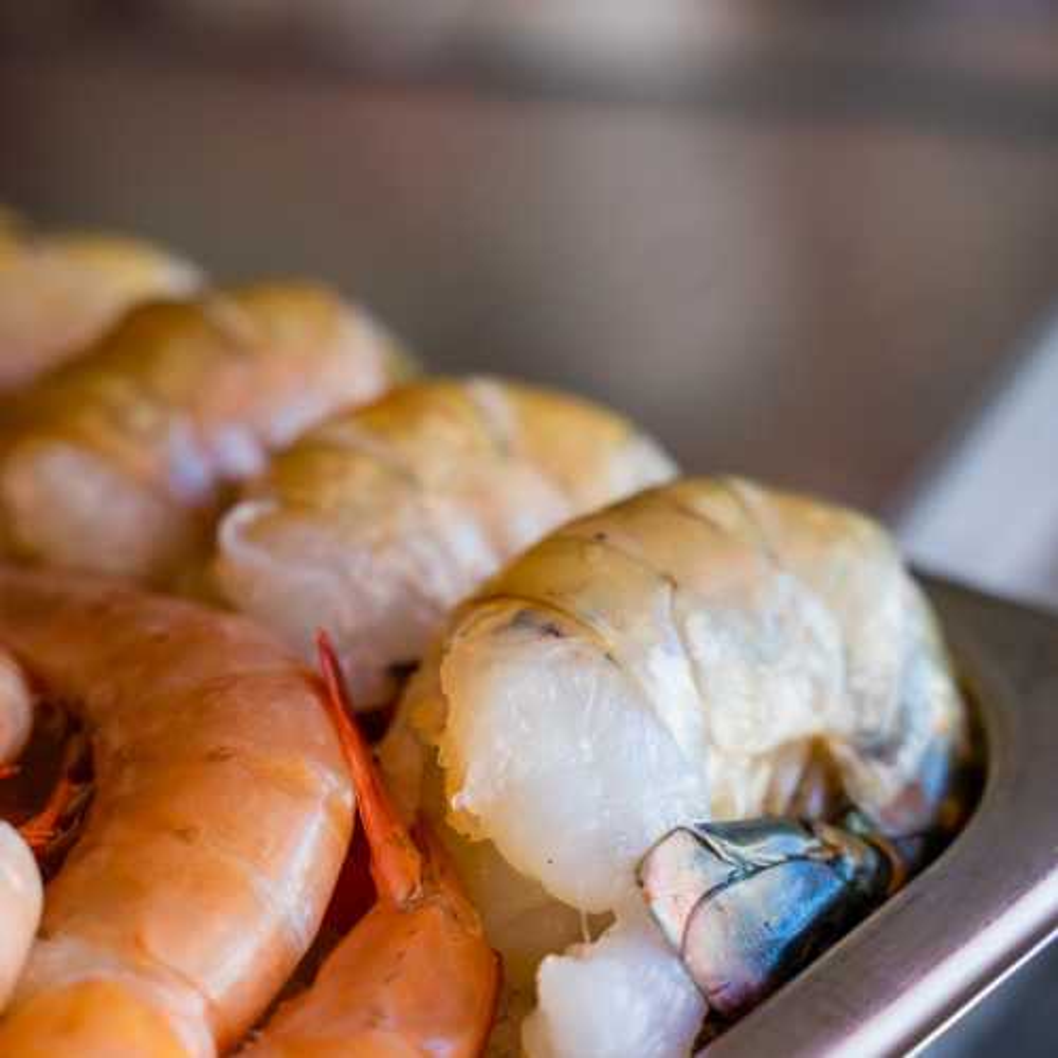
Would the shrimp at (417, 515) go between two walls 11 millimeters apart? True or false?
false
